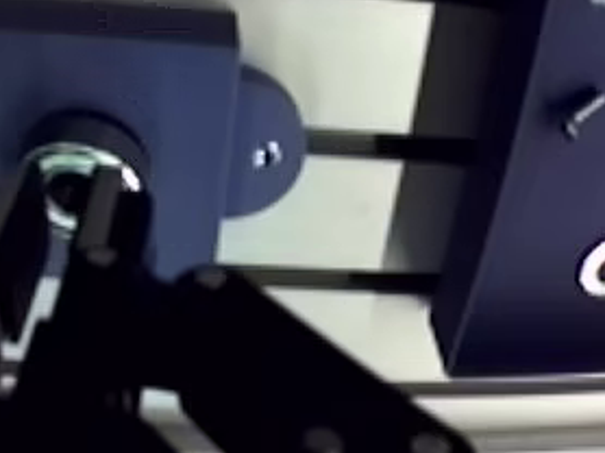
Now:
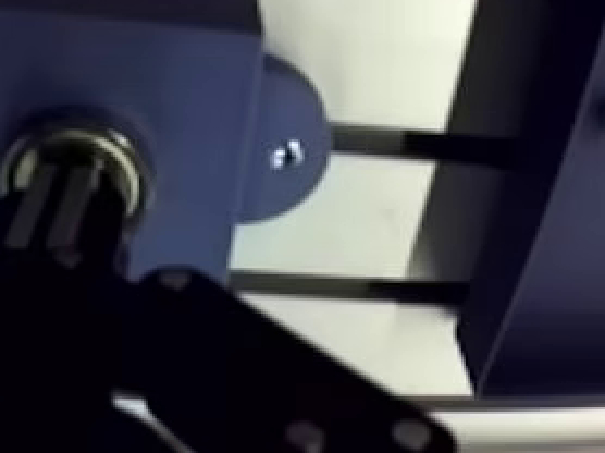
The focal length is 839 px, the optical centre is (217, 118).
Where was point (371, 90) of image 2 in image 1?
[340, 96]
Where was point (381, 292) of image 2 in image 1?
[360, 283]
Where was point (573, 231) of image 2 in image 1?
[533, 223]
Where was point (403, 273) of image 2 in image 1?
[379, 264]
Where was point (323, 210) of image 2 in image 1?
[301, 206]
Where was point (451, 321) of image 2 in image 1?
[425, 309]
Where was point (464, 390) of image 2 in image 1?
[439, 375]
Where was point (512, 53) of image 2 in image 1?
[467, 61]
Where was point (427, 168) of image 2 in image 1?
[395, 167]
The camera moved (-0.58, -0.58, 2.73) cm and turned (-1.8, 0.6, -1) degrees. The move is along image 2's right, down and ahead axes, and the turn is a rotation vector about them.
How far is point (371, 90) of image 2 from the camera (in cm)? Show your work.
Same point in image 1: (340, 96)
Lens distortion: small
Corrected for the turn = (340, 96) rotated by (1.8, -0.6, 1) degrees = (332, 72)
Disparity in x = 332 − 371 = -39 px
Pixels from centre = 332 − 217 = 115 px
Depth = (focal length × move right − pixels from centre × move ahead) ÷ disparity = (839 × (-0.58) − 115 × 2.73) ÷ (-39) = (-486.62 − 313.95) ÷ (-39) = -800.57 ÷ (-39) = 20.5 cm
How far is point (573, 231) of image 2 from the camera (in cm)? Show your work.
Same point in image 1: (533, 223)
Lens distortion: too large to triangulate
Depth ≈ 22.3 cm
